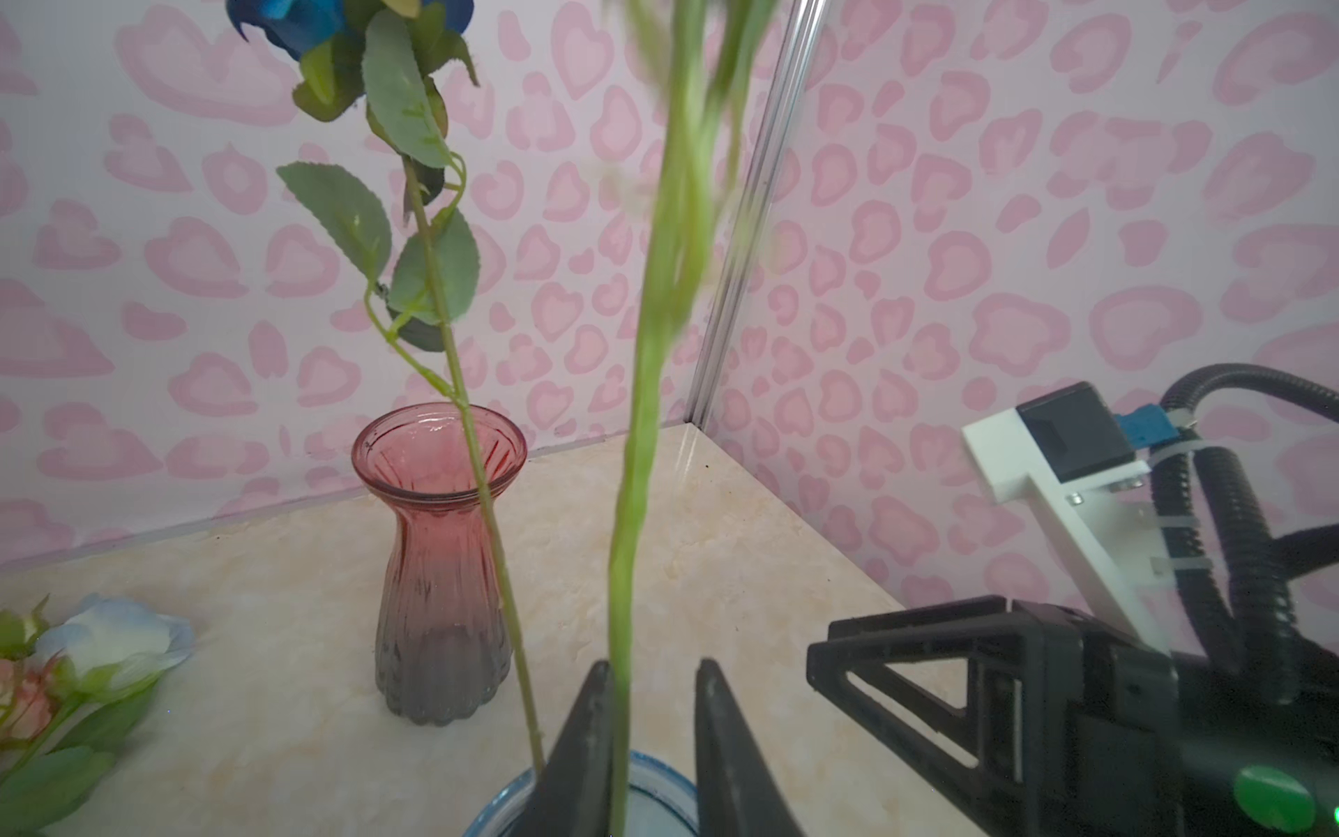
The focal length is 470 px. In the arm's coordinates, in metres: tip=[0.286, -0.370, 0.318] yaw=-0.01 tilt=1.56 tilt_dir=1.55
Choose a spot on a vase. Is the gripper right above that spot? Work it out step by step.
Vase: pixel (443, 646)
Going straight down, the gripper lands: below the image
Offset right in the image ≈ -0.094 m
Offset up in the image ≈ 0.161 m
Image right, in the arm's axes = (cos(yaw), sin(yaw)) = (cos(-0.01), sin(-0.01)) = (1.000, -0.010)
Image up, in the arm's axes = (-sin(yaw), cos(yaw)) = (0.010, 1.000)
Move = offset right × image right + offset up × image up = -0.094 × (1.000, -0.010) + 0.161 × (0.010, 1.000) = (-0.092, 0.162) m
Goal = tip + move = (0.286, -0.370) + (-0.092, 0.162) = (0.194, -0.208) m
Length of the move = √((-0.092)² + 0.162²) = 0.186 m
Lined up (within 0.02 m)? 0.186 ≥ 0.02, so no
